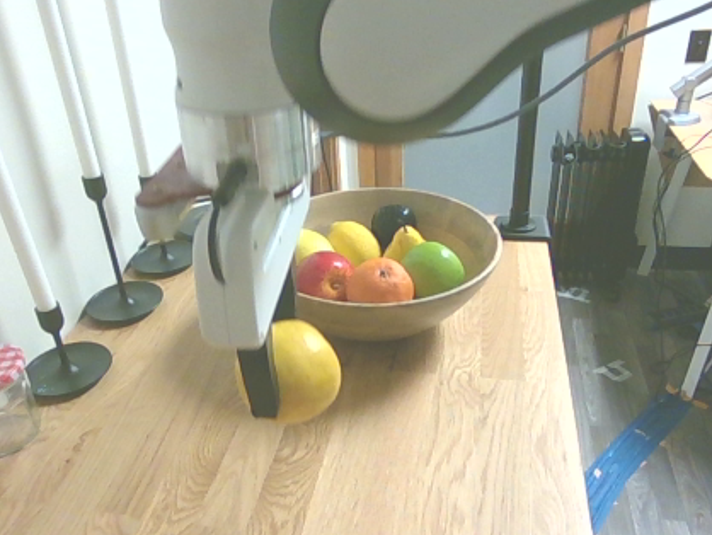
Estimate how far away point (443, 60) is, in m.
0.28
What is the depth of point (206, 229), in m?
0.37
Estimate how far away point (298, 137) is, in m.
0.40
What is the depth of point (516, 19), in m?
0.28
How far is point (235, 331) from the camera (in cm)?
38.7
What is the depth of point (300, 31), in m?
0.28
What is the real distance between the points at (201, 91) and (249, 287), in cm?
11.5
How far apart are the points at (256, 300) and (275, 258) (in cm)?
5.3
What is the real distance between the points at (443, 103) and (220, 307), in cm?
17.1
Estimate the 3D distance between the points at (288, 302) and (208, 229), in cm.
19.0
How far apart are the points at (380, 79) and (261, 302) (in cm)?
16.1
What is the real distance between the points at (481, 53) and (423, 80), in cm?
2.7
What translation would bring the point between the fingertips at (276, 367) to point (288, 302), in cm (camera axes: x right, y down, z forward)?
0.9, -5.0, 0.7
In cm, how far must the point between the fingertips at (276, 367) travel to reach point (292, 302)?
5.2
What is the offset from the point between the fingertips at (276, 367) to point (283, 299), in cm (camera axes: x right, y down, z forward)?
0.5, -5.3, 0.6
